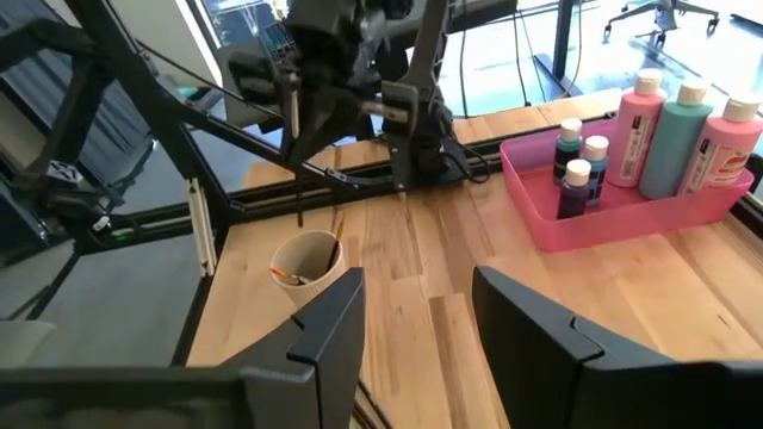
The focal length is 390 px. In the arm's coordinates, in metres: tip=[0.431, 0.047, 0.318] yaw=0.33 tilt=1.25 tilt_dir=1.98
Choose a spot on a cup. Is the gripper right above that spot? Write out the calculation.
Cup: pixel (305, 257)
Where the gripper would land: below the image
Gap right in the image ≈ -0.163 m
Gap up in the image ≈ 0.251 m
Image right, in the arm's axes = (cos(yaw), sin(yaw)) = (cos(0.33), sin(0.33)) = (0.946, 0.324)
Image up, in the arm's axes = (-sin(yaw), cos(yaw)) = (-0.324, 0.946)
Move = gap right × image right + gap up × image up = -0.163 × (0.946, 0.324) + 0.251 × (-0.324, 0.946) = (-0.236, 0.185) m
Target = tip + move = (0.431, 0.047) + (-0.236, 0.185) = (0.195, 0.232) m
Length of the move = √((-0.236)² + 0.185²) = 0.300 m
Lined up (within 0.02 m)? 0.300 ≥ 0.02, so no
